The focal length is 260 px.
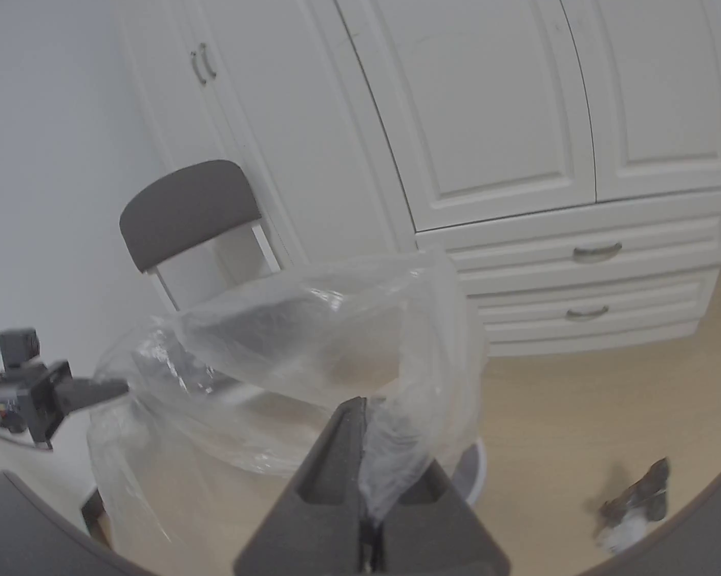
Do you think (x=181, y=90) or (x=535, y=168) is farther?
(x=181, y=90)

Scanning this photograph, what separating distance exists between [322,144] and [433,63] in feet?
0.959

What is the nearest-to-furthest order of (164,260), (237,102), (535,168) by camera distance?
(535,168)
(237,102)
(164,260)

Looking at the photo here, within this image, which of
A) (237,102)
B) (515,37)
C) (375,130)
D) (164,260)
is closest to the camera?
(515,37)

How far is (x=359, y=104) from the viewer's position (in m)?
0.467

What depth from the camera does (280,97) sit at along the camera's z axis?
1.671 feet

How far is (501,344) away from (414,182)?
0.520 metres

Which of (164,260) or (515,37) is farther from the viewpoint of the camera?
(164,260)

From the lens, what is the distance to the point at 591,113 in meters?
0.319

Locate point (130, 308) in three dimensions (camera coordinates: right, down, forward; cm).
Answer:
(-88.6, 9.7, 83.3)

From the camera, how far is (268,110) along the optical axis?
0.538m

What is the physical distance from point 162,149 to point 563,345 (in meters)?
1.442

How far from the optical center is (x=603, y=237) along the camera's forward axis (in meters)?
0.420

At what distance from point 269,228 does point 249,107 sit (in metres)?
0.345

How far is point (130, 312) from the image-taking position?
0.831 metres

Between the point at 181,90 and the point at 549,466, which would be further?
the point at 181,90

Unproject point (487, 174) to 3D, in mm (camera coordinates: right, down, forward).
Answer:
(254, -221, 466)

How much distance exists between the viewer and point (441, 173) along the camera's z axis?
0.499 m

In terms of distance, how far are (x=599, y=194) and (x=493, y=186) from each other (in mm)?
225

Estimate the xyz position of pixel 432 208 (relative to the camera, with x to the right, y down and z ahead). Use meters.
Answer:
(0.158, -0.171, 0.549)

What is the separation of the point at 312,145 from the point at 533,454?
34.36 inches

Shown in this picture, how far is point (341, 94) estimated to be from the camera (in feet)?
1.532

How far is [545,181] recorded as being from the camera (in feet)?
1.406
